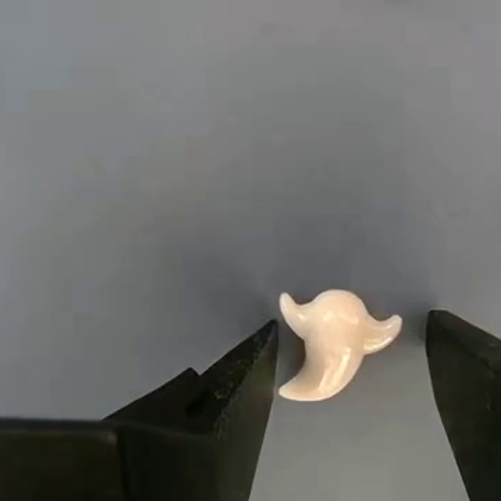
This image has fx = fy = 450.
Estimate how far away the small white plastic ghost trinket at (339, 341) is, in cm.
11.0
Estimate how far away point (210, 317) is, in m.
0.10
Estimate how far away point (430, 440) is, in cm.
12.0
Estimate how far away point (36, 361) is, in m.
0.10
